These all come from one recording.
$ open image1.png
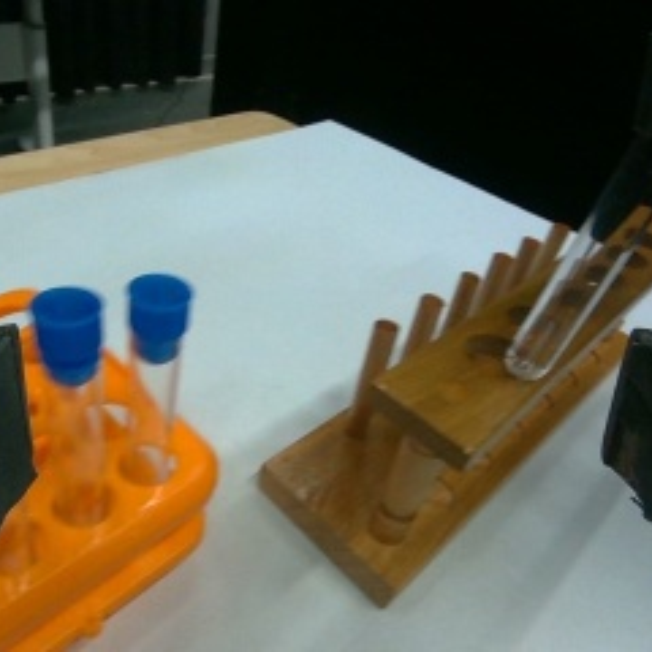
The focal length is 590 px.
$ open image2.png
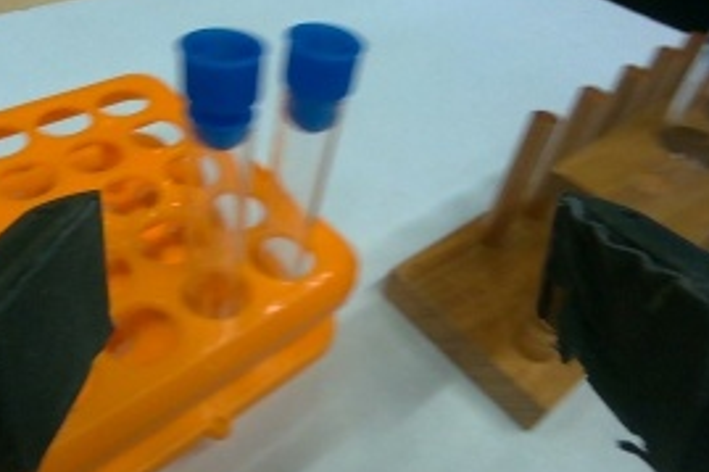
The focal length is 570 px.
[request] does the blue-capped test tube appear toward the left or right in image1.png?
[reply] left
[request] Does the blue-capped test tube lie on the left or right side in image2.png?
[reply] left
